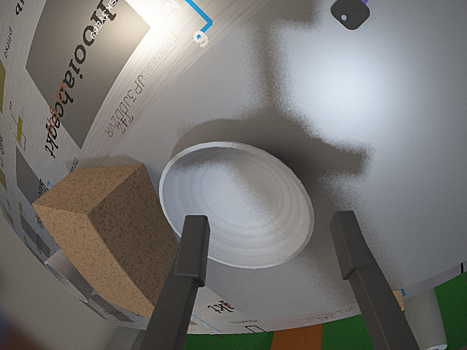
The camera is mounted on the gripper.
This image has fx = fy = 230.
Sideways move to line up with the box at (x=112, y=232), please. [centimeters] left by 11.6 cm
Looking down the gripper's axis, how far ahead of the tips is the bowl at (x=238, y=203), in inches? 2.6 in
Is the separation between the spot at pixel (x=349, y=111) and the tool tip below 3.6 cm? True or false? false
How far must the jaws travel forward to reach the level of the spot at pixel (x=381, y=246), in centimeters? 3.1 cm
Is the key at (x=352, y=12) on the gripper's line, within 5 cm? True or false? false
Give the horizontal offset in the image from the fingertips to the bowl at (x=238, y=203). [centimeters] left by 1.7 cm
